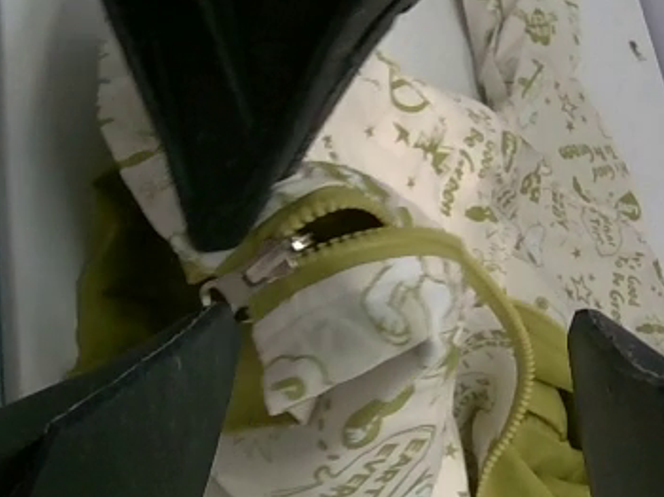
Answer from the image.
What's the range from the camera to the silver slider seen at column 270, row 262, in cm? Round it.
Approx. 21 cm
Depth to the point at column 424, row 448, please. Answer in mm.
Approx. 261 mm
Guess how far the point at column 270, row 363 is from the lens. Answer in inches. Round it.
Approx. 8 in
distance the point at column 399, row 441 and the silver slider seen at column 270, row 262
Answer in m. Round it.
Approx. 0.08 m
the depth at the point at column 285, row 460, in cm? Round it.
Approx. 25 cm
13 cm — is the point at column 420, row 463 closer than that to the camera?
No
